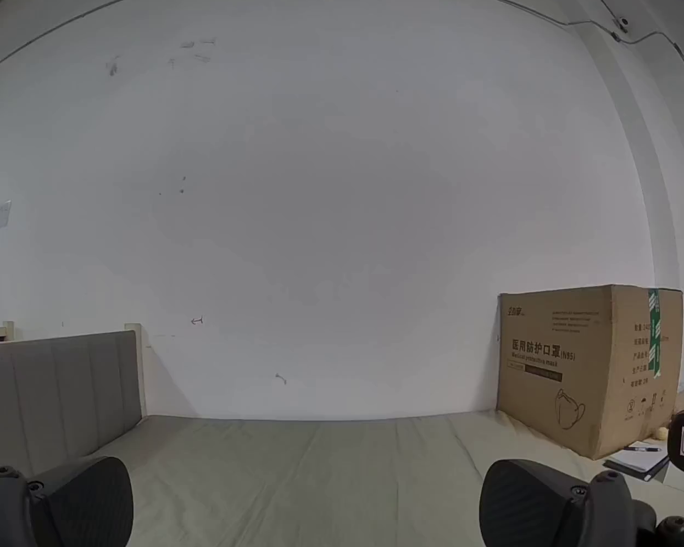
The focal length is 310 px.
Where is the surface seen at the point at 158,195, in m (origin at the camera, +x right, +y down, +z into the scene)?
(-0.775, -0.359, 1.168)

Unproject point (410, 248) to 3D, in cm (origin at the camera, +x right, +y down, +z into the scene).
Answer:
(27.4, -10.3, 124.2)

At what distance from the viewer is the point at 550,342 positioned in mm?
918

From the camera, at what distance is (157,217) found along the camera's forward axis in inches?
45.53

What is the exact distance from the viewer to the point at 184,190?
46.52 inches

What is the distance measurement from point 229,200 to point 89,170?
800 millimetres

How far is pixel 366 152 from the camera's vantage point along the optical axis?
1.274 meters

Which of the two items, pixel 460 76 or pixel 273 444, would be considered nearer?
pixel 273 444

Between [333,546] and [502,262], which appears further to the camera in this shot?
[502,262]

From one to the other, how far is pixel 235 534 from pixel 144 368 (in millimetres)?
919

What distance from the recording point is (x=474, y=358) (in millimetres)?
1218

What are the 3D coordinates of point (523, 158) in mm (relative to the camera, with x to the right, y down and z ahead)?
(911, -589, 1354)

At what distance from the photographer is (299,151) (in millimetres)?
1247

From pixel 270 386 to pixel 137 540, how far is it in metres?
0.802

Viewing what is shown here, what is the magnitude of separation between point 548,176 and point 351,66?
111.1cm

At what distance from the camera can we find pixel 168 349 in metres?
1.097

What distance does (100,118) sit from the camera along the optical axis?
1184mm

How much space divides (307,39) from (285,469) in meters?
1.844

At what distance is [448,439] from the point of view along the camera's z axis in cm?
88.8

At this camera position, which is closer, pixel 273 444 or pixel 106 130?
pixel 273 444

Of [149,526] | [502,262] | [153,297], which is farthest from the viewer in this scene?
[502,262]

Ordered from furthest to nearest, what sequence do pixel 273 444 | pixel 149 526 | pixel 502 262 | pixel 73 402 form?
pixel 502 262, pixel 273 444, pixel 73 402, pixel 149 526

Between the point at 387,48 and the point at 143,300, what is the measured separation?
168.6cm
